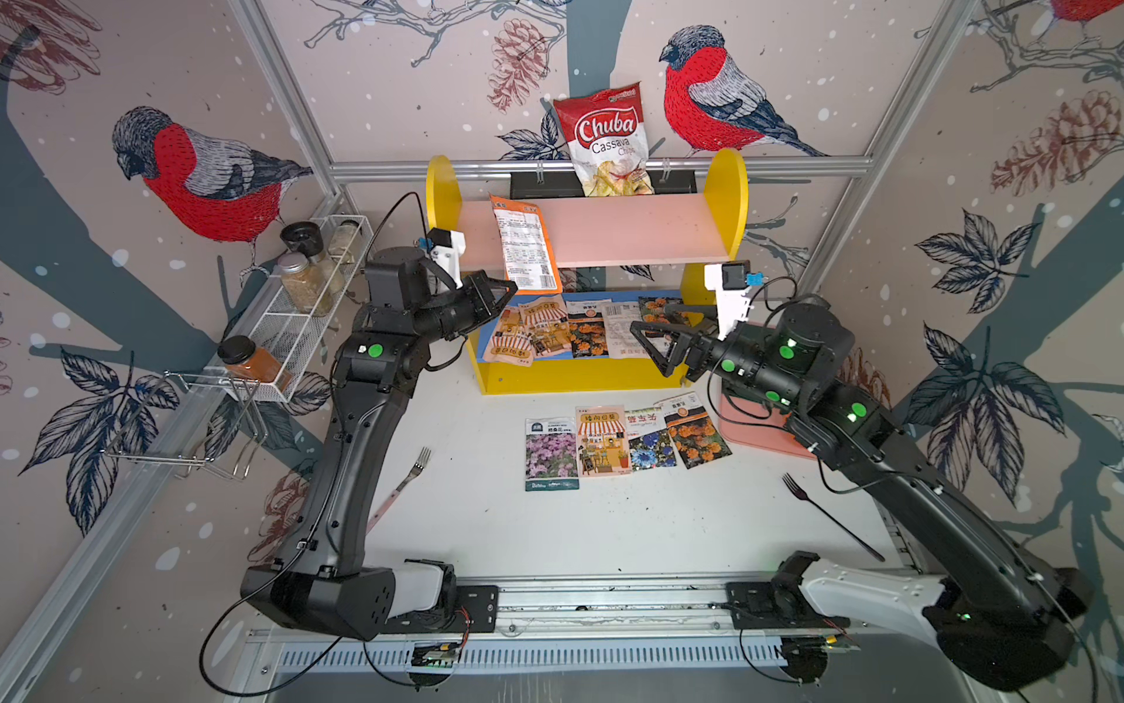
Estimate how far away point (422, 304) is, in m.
0.52
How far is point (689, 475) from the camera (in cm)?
90.9
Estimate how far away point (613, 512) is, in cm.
85.8
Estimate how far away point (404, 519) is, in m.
0.85
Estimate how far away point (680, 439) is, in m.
0.96
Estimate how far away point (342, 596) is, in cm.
36.9
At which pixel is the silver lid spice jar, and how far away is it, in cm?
(303, 285), 72.8 cm
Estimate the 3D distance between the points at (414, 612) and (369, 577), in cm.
34.7
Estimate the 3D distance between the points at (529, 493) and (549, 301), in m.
0.44
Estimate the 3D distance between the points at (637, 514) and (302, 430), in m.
0.71
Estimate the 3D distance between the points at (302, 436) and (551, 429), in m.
0.52
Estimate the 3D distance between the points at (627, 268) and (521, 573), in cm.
80.4
